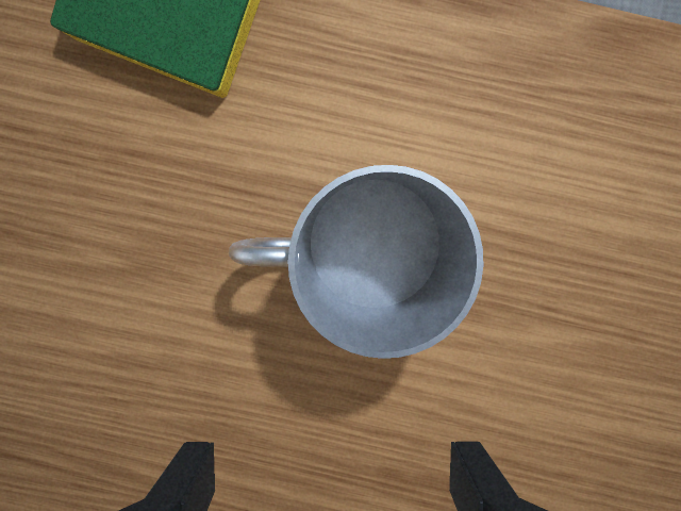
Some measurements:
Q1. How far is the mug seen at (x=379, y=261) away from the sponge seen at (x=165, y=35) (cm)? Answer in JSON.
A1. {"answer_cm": 18.3}

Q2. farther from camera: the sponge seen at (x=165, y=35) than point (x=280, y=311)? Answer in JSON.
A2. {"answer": false}

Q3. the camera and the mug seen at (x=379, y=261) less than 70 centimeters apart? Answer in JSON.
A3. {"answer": true}

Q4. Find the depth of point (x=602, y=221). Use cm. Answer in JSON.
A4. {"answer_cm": 30.2}

